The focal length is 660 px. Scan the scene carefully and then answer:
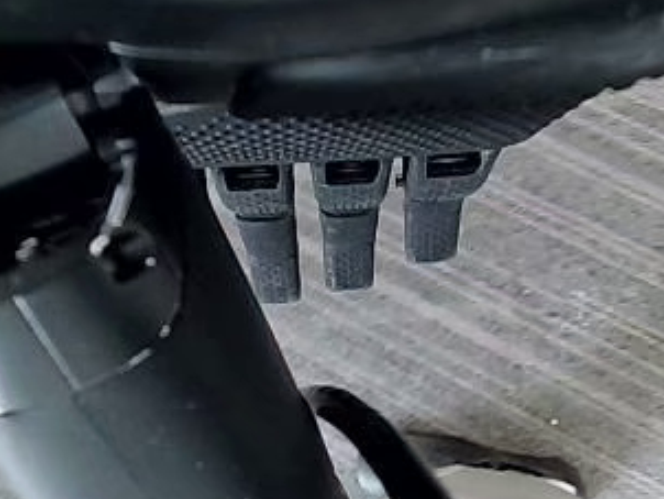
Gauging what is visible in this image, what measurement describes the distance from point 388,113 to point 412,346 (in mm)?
538

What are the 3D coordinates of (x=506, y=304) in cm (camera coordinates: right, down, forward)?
(15.1, 5.0, 59.0)

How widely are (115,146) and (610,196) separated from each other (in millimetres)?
588

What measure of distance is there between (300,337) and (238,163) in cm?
52.6

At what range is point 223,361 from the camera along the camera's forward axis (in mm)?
72

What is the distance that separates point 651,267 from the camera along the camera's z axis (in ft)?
1.916

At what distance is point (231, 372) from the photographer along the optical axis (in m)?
0.073

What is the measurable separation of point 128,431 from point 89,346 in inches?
0.44

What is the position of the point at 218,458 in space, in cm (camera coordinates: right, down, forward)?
(-1.3, 2.4, 7.3)

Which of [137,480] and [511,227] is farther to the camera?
[511,227]

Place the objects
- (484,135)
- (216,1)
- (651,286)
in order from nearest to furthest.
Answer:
(216,1) < (484,135) < (651,286)

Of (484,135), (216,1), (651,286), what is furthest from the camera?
(651,286)

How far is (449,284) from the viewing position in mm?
597

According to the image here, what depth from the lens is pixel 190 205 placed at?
0.231ft

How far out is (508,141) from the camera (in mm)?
85

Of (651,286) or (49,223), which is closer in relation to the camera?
(49,223)

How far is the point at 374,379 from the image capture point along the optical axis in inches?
23.51

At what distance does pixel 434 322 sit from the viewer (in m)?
0.597

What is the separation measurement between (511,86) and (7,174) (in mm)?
48

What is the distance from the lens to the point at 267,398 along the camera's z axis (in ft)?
0.255

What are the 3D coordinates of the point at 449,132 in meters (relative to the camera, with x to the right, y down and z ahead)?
(0.013, -0.013, 0.081)

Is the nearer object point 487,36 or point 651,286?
point 487,36
